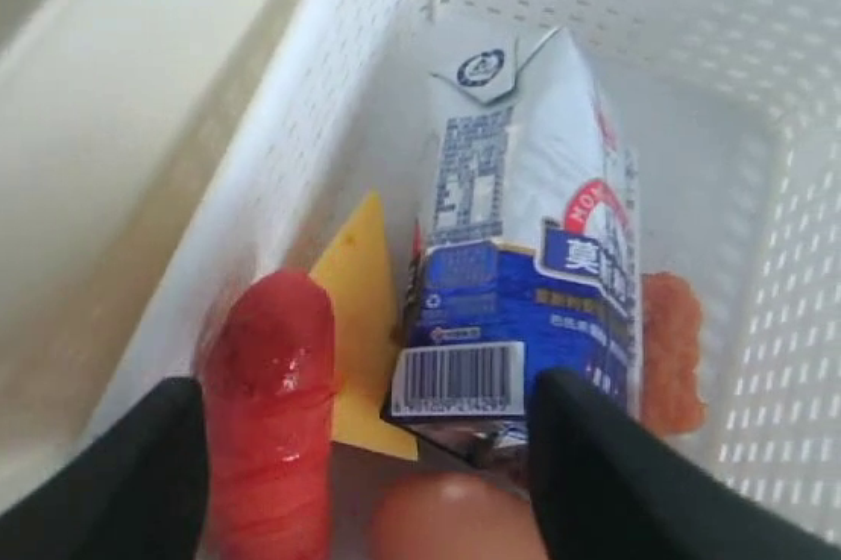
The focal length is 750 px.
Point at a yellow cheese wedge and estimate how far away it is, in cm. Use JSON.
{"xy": [368, 325], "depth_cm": 19.2}
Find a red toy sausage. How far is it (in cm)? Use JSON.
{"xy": [272, 433], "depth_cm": 15.4}
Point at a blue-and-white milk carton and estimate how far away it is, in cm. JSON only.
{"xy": [527, 234], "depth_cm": 16.7}
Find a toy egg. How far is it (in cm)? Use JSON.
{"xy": [459, 545], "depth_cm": 17.3}
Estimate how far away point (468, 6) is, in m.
0.250
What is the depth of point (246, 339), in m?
0.154
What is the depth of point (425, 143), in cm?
20.1
